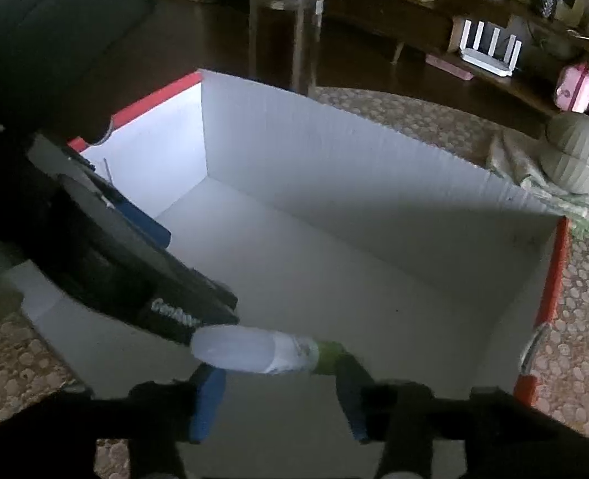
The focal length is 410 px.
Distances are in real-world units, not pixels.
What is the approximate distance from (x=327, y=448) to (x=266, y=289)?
0.117m

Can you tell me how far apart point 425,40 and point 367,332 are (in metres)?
1.733

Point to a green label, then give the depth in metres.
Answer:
(327, 357), 0.129 metres

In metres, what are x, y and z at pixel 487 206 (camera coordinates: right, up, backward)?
(0.116, 0.021, -0.229)

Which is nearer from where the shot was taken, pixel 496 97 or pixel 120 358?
pixel 120 358

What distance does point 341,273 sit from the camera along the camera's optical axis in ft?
0.978

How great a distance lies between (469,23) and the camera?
4.839 ft

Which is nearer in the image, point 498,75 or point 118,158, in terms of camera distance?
point 118,158

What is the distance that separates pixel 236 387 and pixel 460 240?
16.8 centimetres

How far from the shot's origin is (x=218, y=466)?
201 millimetres

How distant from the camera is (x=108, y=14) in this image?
0.087 m

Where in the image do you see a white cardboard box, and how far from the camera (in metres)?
[347, 162], 0.273 metres

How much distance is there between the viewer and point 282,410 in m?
0.226

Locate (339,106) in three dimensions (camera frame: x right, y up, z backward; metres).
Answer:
(0.055, 0.161, -0.479)

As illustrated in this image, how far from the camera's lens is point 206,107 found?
1.031ft

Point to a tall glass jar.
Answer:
(286,29)

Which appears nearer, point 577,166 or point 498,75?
point 577,166

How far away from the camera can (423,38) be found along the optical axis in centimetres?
161.8

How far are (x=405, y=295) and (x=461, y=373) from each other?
7.0cm

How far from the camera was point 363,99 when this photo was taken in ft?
1.635
